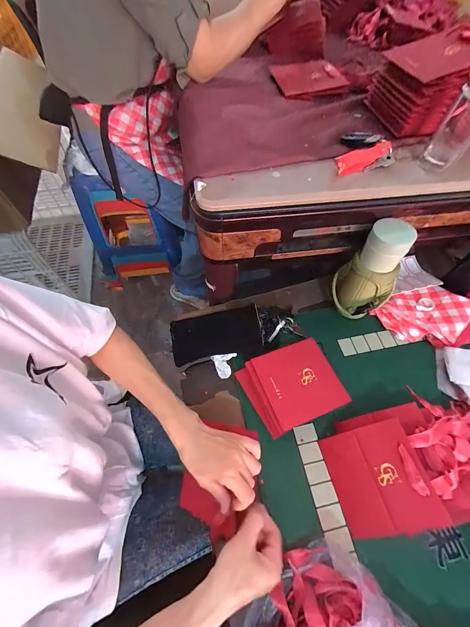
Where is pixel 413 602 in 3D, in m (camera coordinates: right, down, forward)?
(0.252, 0.408, 0.375)

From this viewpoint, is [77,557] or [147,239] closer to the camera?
[77,557]

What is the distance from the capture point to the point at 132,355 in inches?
16.00

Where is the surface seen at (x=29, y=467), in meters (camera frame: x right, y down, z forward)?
(-0.182, 0.137, 0.235)

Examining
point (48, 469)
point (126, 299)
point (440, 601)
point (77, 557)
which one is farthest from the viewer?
point (126, 299)

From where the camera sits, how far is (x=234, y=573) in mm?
308

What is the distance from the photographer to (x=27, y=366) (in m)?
0.291

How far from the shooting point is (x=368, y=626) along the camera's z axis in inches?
11.75

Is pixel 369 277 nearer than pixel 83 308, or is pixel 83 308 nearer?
pixel 83 308

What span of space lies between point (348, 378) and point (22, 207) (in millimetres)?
1160

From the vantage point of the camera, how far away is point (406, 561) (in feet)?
1.308

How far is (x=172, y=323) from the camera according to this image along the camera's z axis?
0.596m

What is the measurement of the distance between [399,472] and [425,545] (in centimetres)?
12.3

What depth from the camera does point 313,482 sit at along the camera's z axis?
1.466 ft

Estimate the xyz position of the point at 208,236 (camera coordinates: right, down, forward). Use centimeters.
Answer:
(-4.5, -13.0, 44.5)

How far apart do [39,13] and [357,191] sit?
1220mm

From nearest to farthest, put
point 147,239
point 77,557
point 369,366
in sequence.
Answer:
point 77,557 → point 369,366 → point 147,239

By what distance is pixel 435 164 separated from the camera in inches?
17.42

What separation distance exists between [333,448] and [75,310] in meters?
0.460

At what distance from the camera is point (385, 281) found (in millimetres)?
487

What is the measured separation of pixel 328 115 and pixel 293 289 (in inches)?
13.90

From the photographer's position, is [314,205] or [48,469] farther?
[314,205]

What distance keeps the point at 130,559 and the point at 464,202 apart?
806 millimetres
